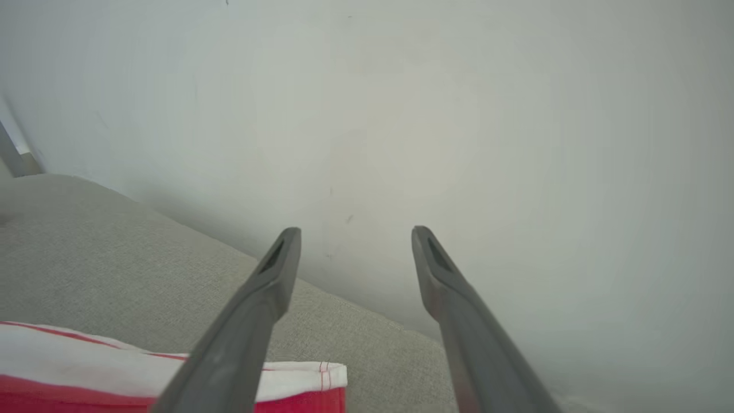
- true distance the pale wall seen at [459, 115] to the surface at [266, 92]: 9.2 inches
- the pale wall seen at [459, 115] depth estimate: 10.3 inches
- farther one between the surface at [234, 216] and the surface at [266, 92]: the surface at [234, 216]
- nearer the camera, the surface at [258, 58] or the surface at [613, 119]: the surface at [613, 119]
